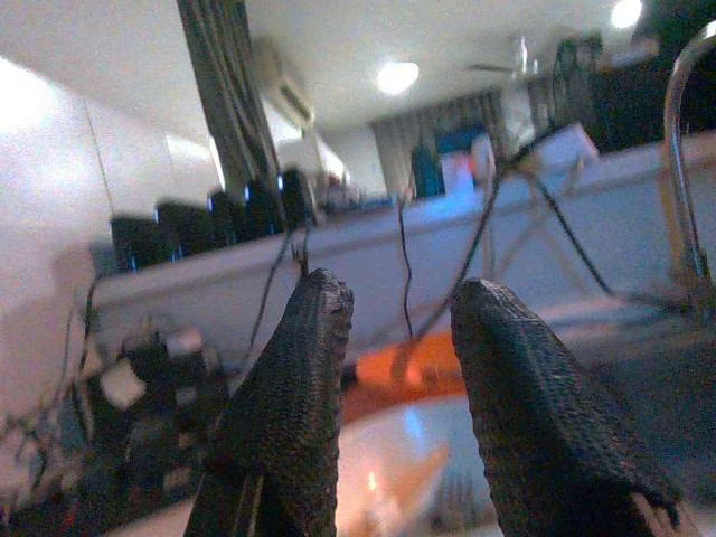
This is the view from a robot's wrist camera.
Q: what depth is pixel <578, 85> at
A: 0.754 m
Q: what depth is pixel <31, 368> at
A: 0.619 m
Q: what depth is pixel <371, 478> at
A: 0.299 m
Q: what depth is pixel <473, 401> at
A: 0.083 m
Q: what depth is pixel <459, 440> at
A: 0.315 m
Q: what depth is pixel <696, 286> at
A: 0.543 m
